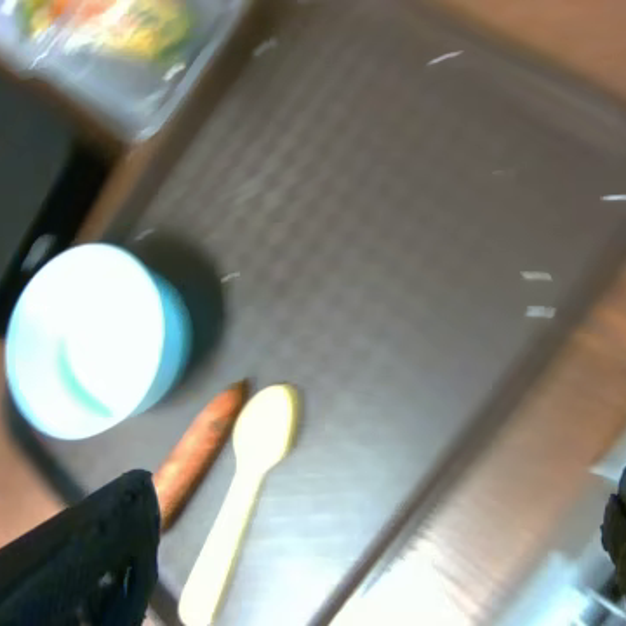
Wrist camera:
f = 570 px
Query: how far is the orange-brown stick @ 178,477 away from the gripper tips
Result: about 0.290 meters
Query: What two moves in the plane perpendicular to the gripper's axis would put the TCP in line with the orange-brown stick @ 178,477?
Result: left 0.123 meters, then down 0.167 meters
